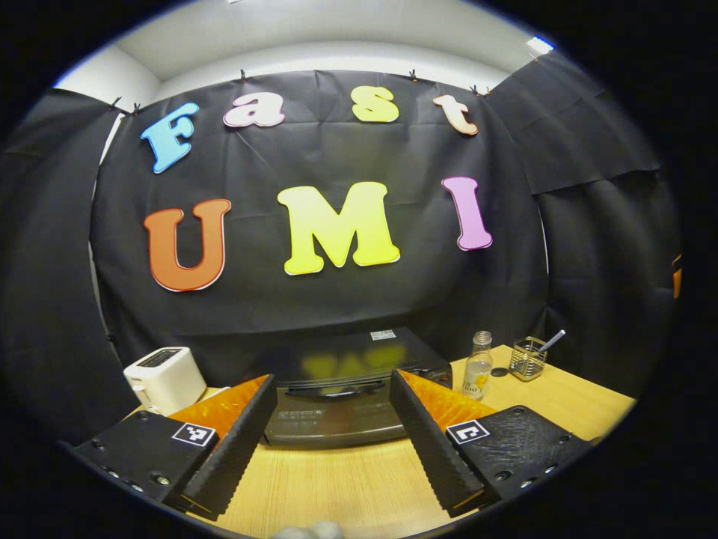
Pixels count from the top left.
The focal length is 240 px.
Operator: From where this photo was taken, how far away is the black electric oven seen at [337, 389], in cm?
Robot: Approximately 27.5 cm
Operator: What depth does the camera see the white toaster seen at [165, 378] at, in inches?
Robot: Approximately 13.1 in
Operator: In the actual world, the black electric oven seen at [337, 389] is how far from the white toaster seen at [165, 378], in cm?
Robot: Approximately 39.8 cm
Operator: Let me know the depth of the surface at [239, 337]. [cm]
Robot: Approximately 58.4 cm
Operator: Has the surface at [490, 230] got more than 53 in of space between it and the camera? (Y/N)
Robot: N
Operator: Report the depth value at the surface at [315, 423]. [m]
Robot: Approximately 0.294 m
